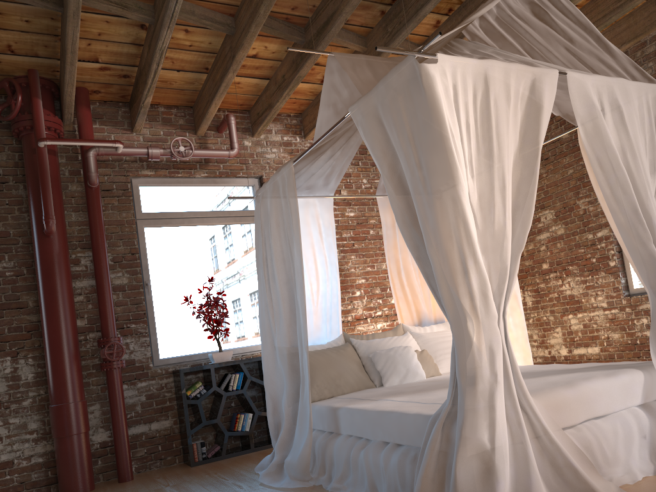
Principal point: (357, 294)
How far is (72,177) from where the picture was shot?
499cm

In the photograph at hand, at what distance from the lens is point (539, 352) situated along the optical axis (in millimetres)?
6662

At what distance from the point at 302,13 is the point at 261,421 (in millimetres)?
3635

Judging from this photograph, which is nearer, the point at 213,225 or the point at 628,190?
the point at 628,190

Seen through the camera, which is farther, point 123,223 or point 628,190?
point 123,223

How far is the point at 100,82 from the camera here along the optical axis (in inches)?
192

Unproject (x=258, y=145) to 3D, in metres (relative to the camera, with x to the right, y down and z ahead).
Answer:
(-1.02, -1.56, 5.87)

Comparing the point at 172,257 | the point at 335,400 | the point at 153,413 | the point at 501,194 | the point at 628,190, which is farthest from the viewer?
the point at 172,257

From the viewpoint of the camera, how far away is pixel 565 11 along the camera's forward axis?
3.10 metres

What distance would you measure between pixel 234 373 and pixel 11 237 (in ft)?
7.17

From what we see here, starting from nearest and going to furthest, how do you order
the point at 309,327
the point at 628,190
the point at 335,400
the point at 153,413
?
the point at 628,190 < the point at 335,400 < the point at 309,327 < the point at 153,413

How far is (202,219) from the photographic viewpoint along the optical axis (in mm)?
5561

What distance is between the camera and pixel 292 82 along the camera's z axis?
489 centimetres

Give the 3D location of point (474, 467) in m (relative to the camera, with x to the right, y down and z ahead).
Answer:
(0.49, 0.71, 2.32)

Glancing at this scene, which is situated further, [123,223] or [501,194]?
[123,223]

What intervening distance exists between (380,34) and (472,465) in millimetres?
3726

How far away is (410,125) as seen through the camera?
2588mm

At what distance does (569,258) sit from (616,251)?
1.88ft

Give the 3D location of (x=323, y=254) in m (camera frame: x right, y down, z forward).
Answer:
(-0.27, -0.33, 4.62)

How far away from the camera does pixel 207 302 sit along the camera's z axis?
5.14 m

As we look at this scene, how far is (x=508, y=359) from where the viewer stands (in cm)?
247

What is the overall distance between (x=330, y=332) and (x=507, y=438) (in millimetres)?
2415

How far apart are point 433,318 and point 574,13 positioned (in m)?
2.68
